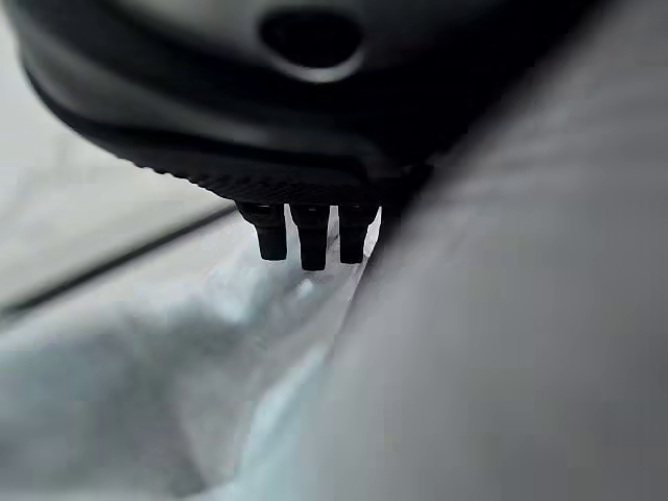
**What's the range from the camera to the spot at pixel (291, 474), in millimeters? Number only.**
108

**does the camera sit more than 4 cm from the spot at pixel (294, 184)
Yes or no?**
yes

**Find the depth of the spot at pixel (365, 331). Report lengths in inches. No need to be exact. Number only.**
6

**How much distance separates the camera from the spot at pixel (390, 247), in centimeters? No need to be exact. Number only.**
13

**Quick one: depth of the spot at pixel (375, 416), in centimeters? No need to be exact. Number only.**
9

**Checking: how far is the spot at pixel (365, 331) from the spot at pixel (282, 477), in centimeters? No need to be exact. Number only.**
7

